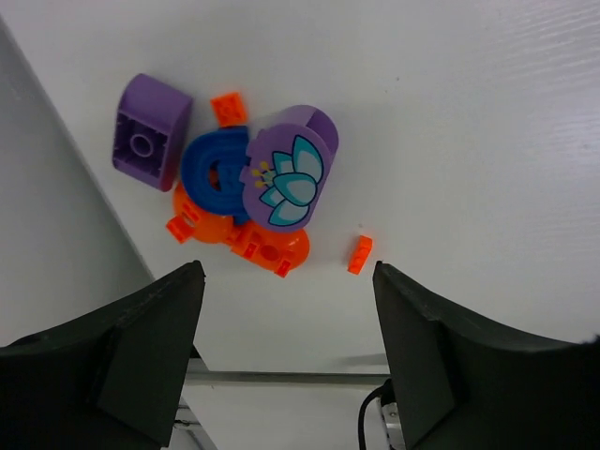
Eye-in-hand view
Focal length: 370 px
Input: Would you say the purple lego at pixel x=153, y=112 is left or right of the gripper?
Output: Going by the photo, left.
